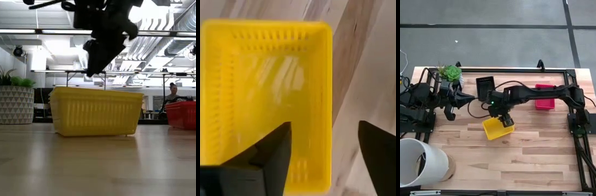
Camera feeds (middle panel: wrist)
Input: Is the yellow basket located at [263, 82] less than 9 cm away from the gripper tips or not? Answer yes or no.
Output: No
